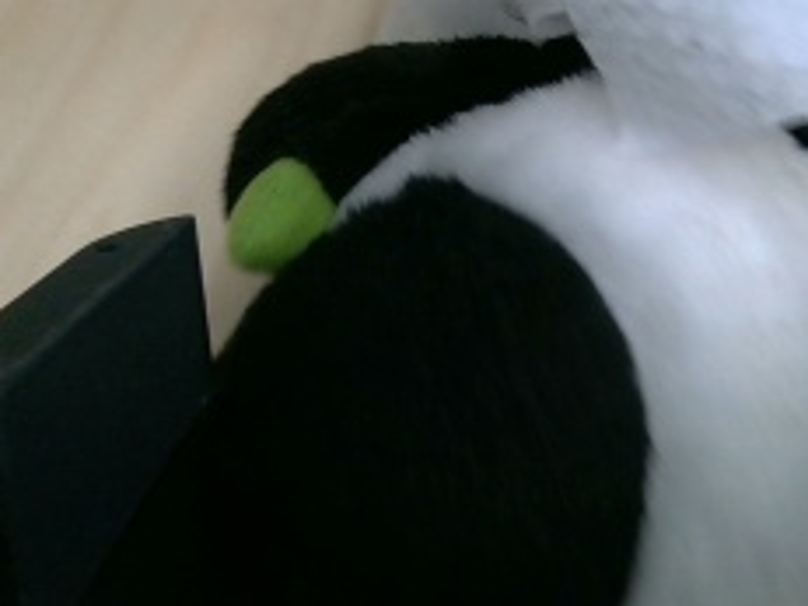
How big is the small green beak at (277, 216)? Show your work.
Actual size ≈ 1.8 cm
Opposite edges: (233, 261), (317, 177)
Apparent size = √((317 − 233)² + (261 − 177)²) = 119 px
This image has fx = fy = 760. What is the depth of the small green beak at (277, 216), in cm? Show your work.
Depth = focal length × actual size ÷ apparent size = 760 × 1.8 ÷ 119 = 11.5 cm
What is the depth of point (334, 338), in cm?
10.7
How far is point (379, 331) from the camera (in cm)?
10.6
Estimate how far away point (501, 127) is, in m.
0.11
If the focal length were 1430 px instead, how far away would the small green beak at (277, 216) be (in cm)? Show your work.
Depth = focal length × actual size ÷ apparent size = 1430 × 1.8 ÷ 119 = 21.6 cm
